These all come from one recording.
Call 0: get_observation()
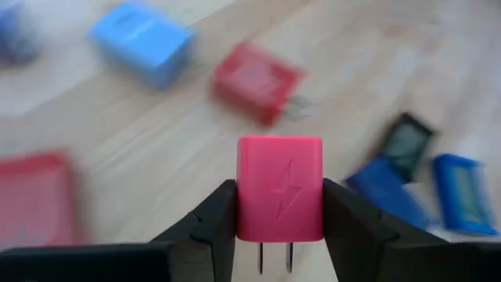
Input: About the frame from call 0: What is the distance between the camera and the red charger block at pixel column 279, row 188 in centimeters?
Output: around 9.0 centimetres
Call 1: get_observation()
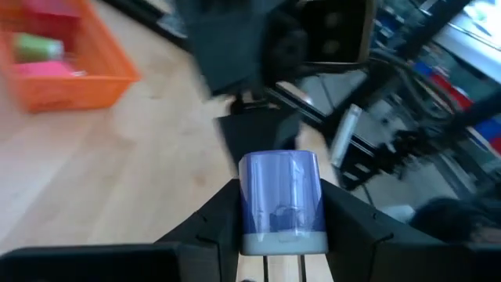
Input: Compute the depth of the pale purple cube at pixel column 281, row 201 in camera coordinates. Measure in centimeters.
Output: around 8.2 centimetres
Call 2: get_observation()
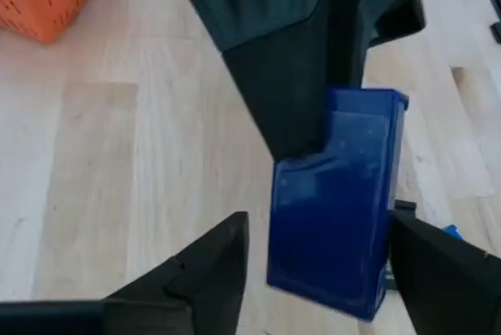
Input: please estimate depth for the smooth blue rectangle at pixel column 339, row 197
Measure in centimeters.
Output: around 9.0 centimetres
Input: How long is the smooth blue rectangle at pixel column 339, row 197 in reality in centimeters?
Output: around 5.7 centimetres
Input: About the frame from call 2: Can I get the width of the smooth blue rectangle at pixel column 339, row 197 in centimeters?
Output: around 3.1 centimetres
